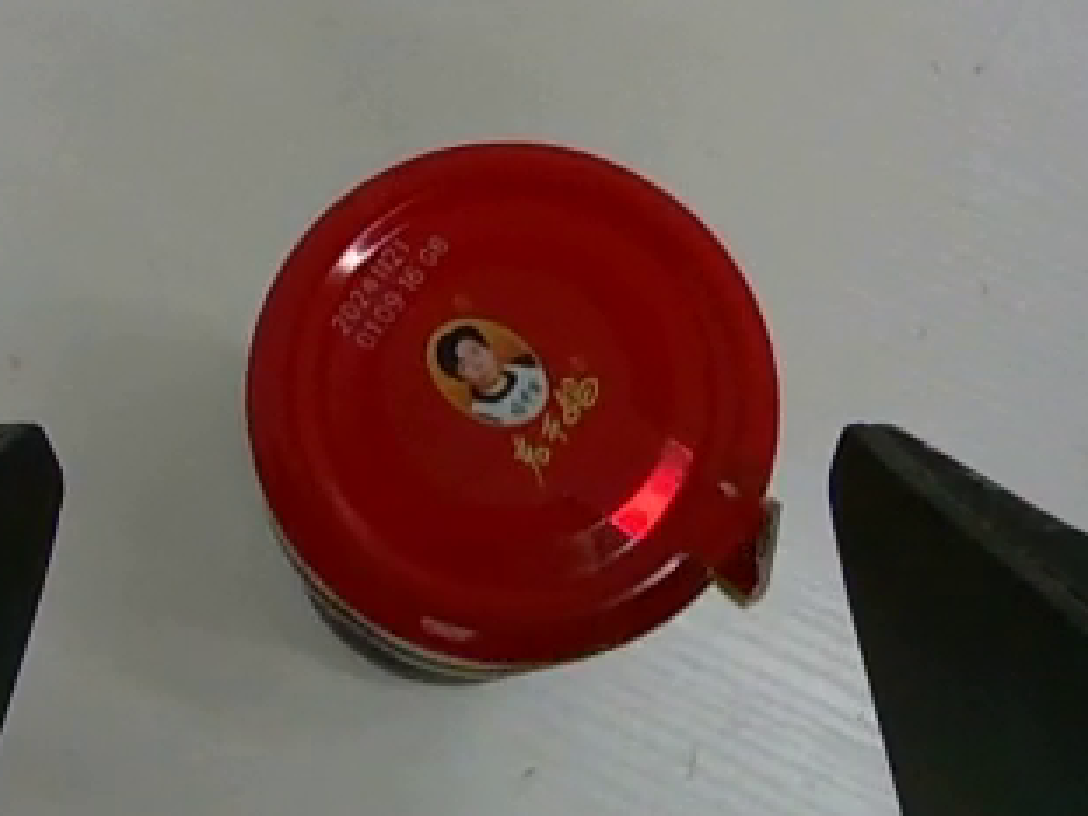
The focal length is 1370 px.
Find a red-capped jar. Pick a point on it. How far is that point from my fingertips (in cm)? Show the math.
Where the fingertips would meet: at (437, 459), depth ≈ 14.9 cm
Red-capped jar: at (512, 393), depth ≈ 16.4 cm
Forward = object depth − fingertip depth = 16.4 − 14.9 = 1.5 cm
Right of the fingertips ≈ 0.8 cm
Down from the fingertips ≈ -0.6 cm
Distance = √(forward² + right² + down²) = √(1.5² + 0.8² + (-0.6)²) = 1.8 cm
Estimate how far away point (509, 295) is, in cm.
16.7
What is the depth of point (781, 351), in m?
0.312
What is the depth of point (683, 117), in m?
0.326
